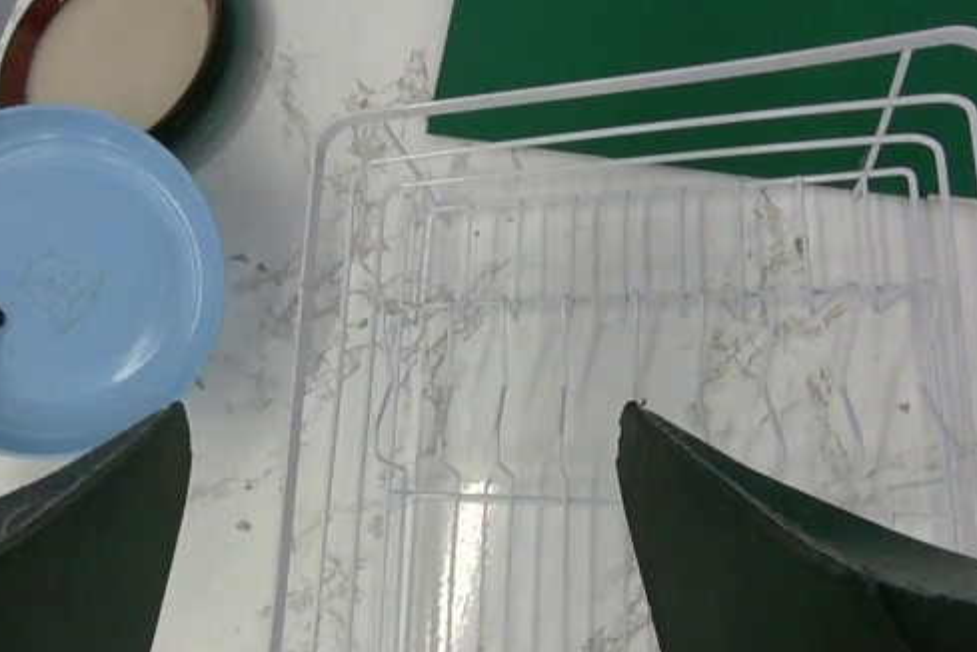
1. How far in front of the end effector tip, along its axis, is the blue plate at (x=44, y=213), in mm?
262
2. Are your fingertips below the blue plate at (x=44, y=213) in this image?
Yes.
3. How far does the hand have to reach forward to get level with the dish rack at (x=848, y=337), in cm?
17.1
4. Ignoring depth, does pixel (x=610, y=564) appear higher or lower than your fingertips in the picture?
Lower.
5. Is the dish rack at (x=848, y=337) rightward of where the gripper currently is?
Yes.
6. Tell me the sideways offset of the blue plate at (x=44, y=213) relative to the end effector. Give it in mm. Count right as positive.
-210
